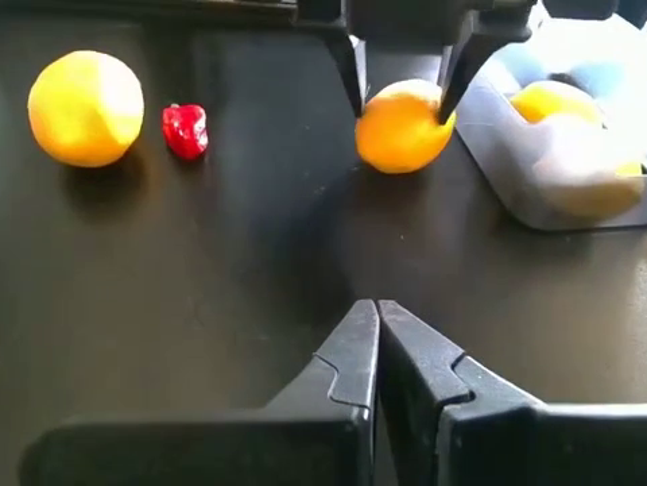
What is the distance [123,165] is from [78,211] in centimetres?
4.4

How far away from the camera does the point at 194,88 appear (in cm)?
34.4

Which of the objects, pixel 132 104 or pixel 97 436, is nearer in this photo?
pixel 97 436

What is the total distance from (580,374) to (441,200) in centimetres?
13.1

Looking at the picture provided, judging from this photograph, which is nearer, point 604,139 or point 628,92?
point 604,139

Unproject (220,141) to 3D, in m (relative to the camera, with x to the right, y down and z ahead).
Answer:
(-0.070, -0.070, 0.303)

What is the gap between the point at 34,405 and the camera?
177 millimetres

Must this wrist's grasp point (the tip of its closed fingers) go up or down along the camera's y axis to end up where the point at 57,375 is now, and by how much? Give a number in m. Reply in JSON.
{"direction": "down", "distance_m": 0.036}

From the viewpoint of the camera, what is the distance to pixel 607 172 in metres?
0.234

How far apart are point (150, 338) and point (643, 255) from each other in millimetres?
302

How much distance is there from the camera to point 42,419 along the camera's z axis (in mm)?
174

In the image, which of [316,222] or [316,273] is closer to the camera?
[316,273]

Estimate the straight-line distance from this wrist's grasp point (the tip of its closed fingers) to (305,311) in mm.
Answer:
116

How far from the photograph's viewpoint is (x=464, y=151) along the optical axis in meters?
0.331

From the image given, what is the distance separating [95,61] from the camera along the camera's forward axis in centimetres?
24.8

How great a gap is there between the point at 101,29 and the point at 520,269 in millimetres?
395

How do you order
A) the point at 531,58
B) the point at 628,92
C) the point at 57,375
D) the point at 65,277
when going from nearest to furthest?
the point at 57,375 → the point at 65,277 → the point at 628,92 → the point at 531,58

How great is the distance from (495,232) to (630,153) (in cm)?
8.5

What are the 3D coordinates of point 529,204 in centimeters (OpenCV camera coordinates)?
(12.6, -2.4, 26.4)

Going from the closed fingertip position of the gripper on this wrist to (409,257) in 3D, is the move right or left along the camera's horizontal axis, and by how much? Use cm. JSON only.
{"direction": "right", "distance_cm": 3.5}

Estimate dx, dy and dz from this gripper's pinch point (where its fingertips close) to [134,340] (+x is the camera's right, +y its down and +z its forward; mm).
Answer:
(-100, 25, 91)

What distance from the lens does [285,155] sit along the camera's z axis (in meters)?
0.302

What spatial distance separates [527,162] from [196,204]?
0.647ft

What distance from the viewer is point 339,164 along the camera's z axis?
30.2cm

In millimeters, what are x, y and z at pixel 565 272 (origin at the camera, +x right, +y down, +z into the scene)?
(147, 18, 260)

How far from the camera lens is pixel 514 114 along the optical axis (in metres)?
0.264

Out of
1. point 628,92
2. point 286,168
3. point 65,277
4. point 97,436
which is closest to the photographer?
point 97,436
